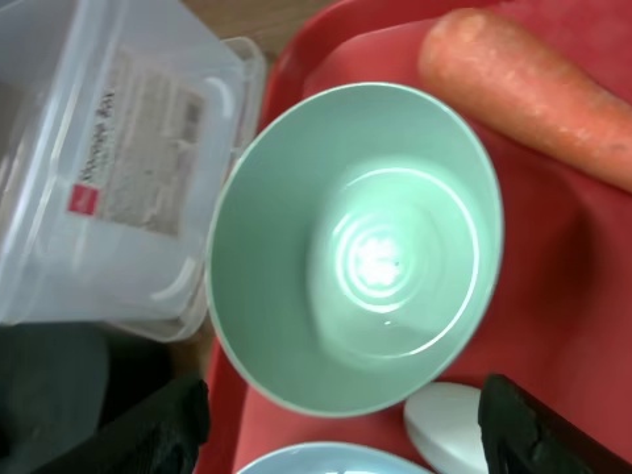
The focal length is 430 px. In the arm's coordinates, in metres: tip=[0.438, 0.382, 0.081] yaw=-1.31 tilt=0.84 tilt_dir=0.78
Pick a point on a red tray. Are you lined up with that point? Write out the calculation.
Red tray: pixel (557, 303)
Going straight down, the gripper lands at: (412, 383)
Gap right in the picture ≈ 0.042 m
Gap up in the picture ≈ 0.026 m
Picture right, in the arm's axes = (cos(yaw), sin(yaw)) = (cos(-1.31), sin(-1.31)) = (0.258, -0.966)
Picture up, in the arm's axes = (-sin(yaw), cos(yaw)) = (0.966, 0.258)
Move = gap right * picture right + gap up * picture up = 0.042 * (0.258, -0.966) + 0.026 * (0.966, 0.258) = (0.036, -0.034) m
Target = tip + move = (0.438, 0.382) + (0.036, -0.034) = (0.474, 0.348) m
Length of the move = sqrt(0.036^2 + (-0.034)^2) = 0.050 m
Lined up (within 0.02 m)? 0.050 >= 0.02, so no
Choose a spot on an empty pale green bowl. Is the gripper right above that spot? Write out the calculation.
Empty pale green bowl: pixel (360, 250)
Going straight down, the gripper lands at: (412, 383)
Gap right in the picture ≈ -0.036 m
Gap up in the picture ≈ 0.054 m
Picture right, in the arm's axes = (cos(yaw), sin(yaw)) = (cos(-1.31), sin(-1.31)) = (0.258, -0.966)
Picture up, in the arm's axes = (-sin(yaw), cos(yaw)) = (0.966, 0.258)
Move = gap right * picture right + gap up * picture up = -0.036 * (0.258, -0.966) + 0.054 * (0.966, 0.258) = (0.043, 0.049) m
Target = tip + move = (0.438, 0.382) + (0.043, 0.049) = (0.481, 0.431) m
Length of the move = sqrt(0.043^2 + 0.049^2) = 0.065 m
Lined up (within 0.02 m)? 0.065 >= 0.02, so no
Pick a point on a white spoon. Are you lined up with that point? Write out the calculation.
White spoon: pixel (452, 420)
Going straight down, the gripper lands at: (412, 383)
Gap right in the picture ≈ 0.003 m
Gap up in the picture ≈ -0.014 m
Picture right, in the arm's axes = (cos(yaw), sin(yaw)) = (cos(-1.31), sin(-1.31)) = (0.258, -0.966)
Picture up, in the arm's axes = (-sin(yaw), cos(yaw)) = (0.966, 0.258)
Move = gap right * picture right + gap up * picture up = 0.003 * (0.258, -0.966) + (-0.014) * (0.966, 0.258) = (-0.013, -0.007) m
Target = tip + move = (0.438, 0.382) + (-0.013, -0.007) = (0.425, 0.375) m
Length of the move = sqrt((-0.013)^2 + (-0.007)^2) = 0.015 m
Lined up (within 0.02 m)? 0.015 < 0.02, so yes
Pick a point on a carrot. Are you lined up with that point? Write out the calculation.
Carrot: pixel (583, 120)
Going straight down, the gripper lands at: (412, 383)
Gap right in the picture ≈ 0.058 m
Gap up in the picture ≈ 0.082 m
Picture right, in the arm's axes = (cos(yaw), sin(yaw)) = (cos(-1.31), sin(-1.31)) = (0.258, -0.966)
Picture up, in the arm's axes = (-sin(yaw), cos(yaw)) = (0.966, 0.258)
Move = gap right * picture right + gap up * picture up = 0.058 * (0.258, -0.966) + 0.082 * (0.966, 0.258) = (0.094, -0.035) m
Target = tip + move = (0.438, 0.382) + (0.094, -0.035) = (0.532, 0.347) m
Length of the move = sqrt(0.094^2 + (-0.035)^2) = 0.100 m
Lined up (within 0.02 m)? 0.100 >= 0.02, so no
